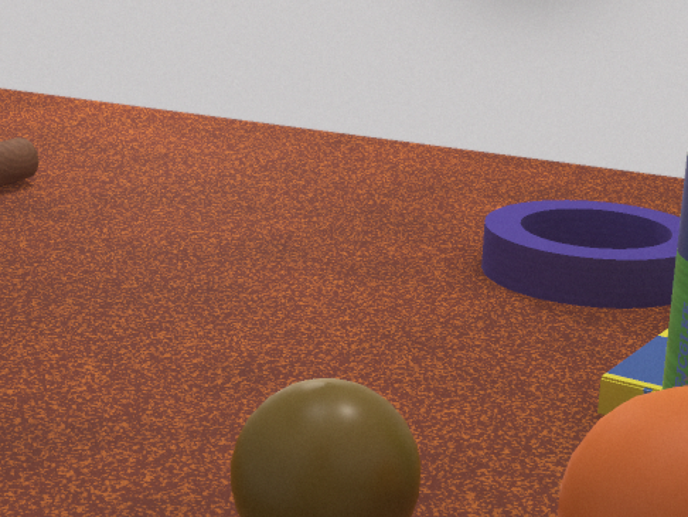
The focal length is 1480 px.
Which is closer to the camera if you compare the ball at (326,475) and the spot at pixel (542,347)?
the ball at (326,475)
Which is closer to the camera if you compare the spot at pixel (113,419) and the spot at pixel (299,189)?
the spot at pixel (113,419)
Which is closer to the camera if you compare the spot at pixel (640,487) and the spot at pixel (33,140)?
the spot at pixel (640,487)
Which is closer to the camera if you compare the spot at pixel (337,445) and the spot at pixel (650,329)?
the spot at pixel (337,445)
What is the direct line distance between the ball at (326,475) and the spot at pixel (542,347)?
24.5 cm
